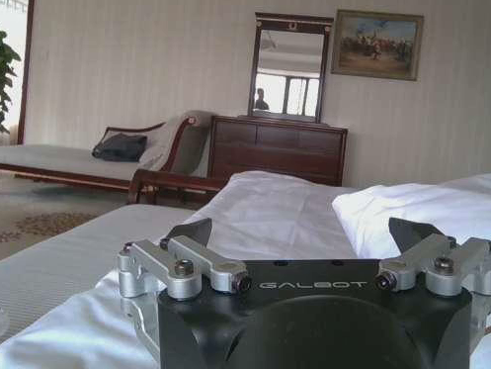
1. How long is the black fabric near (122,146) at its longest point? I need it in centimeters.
It's 43.7 centimeters long.
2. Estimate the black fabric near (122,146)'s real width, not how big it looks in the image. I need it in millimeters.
246 millimeters wide.
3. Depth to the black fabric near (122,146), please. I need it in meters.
Close to 3.353 meters.
